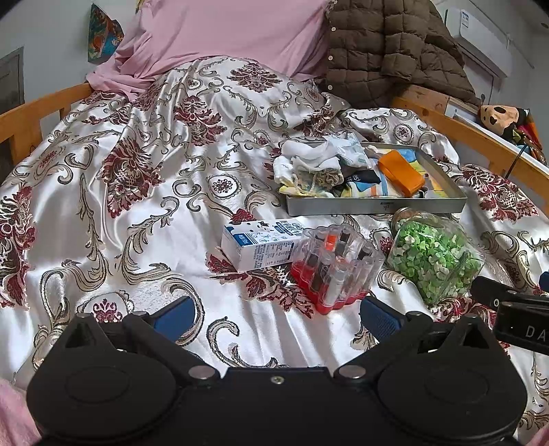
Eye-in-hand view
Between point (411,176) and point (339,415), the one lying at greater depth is point (411,176).
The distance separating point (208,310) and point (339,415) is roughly 21 centimetres.
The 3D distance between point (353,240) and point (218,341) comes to 18 centimetres.
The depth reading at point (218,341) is 21 centimetres.
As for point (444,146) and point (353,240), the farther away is point (444,146).
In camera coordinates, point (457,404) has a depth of 4 centimetres.
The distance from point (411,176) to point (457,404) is 46 centimetres.
